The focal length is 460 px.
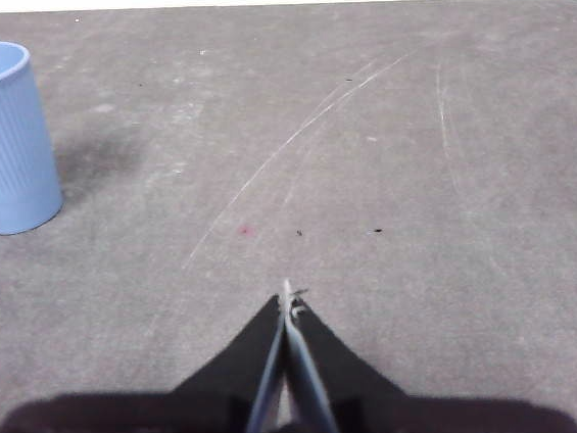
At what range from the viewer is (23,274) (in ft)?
0.930

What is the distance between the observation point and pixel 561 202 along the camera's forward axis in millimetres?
319

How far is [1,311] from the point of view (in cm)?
26.1

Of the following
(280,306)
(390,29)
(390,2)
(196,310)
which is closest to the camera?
(280,306)

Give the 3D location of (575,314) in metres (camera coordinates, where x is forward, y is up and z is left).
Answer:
(0.248, -0.052, -0.154)

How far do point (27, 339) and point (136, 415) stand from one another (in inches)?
9.15

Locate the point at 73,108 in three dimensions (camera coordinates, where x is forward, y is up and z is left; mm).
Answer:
(450, 105, 210)

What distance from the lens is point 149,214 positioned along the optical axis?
0.324 metres

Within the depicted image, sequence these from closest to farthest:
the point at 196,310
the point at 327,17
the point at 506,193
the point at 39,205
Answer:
1. the point at 196,310
2. the point at 39,205
3. the point at 506,193
4. the point at 327,17

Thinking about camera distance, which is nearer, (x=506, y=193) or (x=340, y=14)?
(x=506, y=193)

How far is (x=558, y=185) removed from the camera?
1.095ft

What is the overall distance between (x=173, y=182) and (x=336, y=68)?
0.248 meters

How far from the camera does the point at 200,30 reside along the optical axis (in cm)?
61.6

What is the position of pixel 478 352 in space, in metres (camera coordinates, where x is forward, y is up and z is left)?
(0.233, -0.069, -0.095)

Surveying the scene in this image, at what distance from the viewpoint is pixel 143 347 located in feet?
0.792

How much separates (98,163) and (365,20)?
1.386ft

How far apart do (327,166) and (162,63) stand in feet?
0.912

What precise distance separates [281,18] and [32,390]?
1.845 ft

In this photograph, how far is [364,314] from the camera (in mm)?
253

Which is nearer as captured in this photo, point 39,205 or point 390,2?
point 39,205

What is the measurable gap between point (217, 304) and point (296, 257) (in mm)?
58

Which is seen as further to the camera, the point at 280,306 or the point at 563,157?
the point at 563,157

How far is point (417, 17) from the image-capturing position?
2.056ft
